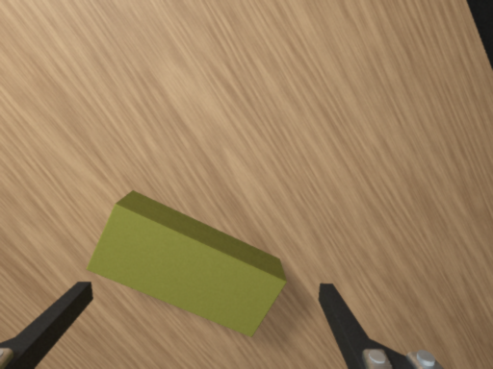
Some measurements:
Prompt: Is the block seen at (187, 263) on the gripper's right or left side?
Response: left

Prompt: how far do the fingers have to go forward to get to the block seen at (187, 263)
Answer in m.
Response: 0.057 m

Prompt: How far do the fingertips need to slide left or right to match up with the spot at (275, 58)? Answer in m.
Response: right 0.040 m

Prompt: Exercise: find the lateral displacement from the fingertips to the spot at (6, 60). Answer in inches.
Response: left 5.4 in

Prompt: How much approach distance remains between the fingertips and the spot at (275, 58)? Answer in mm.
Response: 88 mm

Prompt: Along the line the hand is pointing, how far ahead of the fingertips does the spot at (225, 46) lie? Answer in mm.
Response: 87 mm

